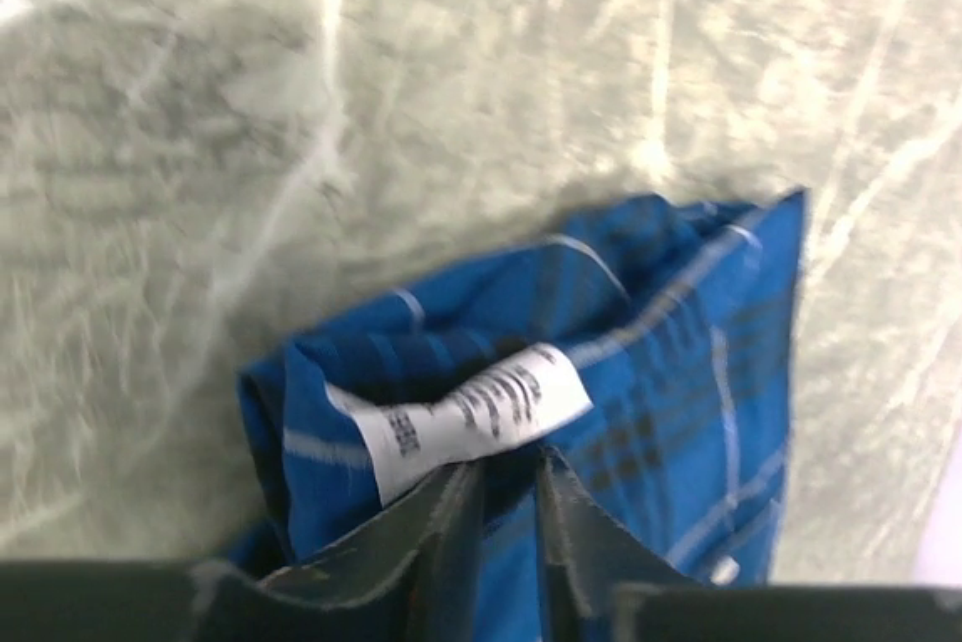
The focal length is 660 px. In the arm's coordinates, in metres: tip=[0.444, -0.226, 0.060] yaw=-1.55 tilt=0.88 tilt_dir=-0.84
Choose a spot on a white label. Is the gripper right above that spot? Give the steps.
White label: pixel (478, 413)
Where the gripper would land: (500, 453)
Error right in the image: about -0.005 m
Error up in the image: about 0.011 m
Image right, in the arm's axes = (cos(yaw), sin(yaw)) = (cos(-1.55), sin(-1.55)) = (0.021, -1.000)
Image up, in the arm's axes = (-sin(yaw), cos(yaw)) = (1.000, 0.021)
Move = error right * image right + error up * image up = -0.005 * (0.021, -1.000) + 0.011 * (1.000, 0.021) = (0.011, 0.005) m
Target = tip + move = (0.444, -0.226) + (0.011, 0.005) = (0.455, -0.221) m
Length of the move = sqrt(0.011^2 + 0.005^2) = 0.012 m
Lined up (within 0.02 m)? 0.012 < 0.02, so yes
